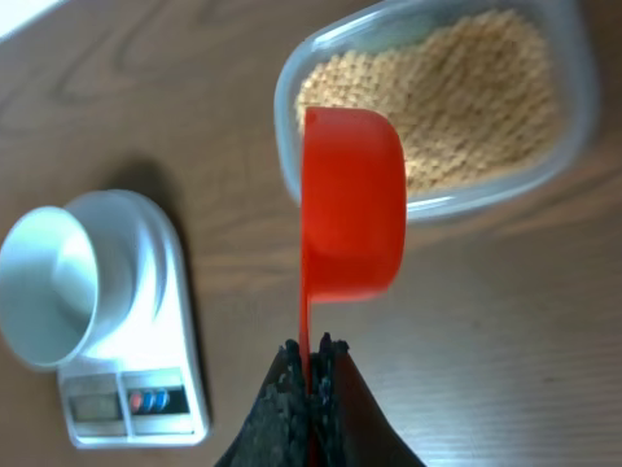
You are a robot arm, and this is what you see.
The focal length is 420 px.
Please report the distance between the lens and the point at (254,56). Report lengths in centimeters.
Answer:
About 35.1 cm.
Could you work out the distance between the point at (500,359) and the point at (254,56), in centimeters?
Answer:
About 29.5 cm.
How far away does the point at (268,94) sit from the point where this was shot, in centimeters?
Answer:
About 34.3 cm.
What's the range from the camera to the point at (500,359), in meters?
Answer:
About 0.267 m.
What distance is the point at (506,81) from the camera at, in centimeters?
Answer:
About 23.2 cm.
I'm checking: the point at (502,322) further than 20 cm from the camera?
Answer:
Yep.
